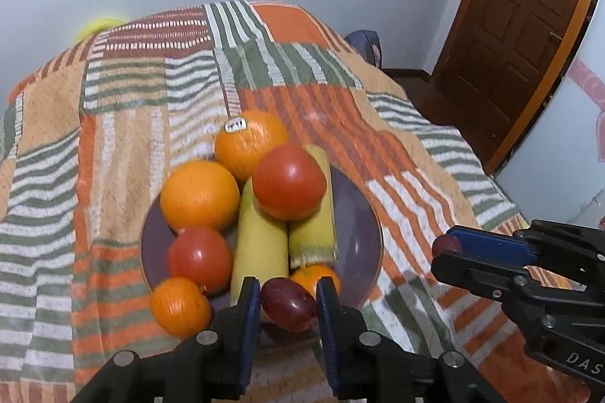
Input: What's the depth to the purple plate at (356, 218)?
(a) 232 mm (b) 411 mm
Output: a
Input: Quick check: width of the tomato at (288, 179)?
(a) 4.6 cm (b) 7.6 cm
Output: a
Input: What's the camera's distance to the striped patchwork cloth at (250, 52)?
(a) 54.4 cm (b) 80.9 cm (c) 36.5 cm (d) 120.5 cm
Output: c
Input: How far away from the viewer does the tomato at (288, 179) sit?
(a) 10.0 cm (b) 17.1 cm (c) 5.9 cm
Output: b
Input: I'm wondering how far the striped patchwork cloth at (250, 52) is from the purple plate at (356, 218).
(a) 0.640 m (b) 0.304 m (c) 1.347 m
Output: b
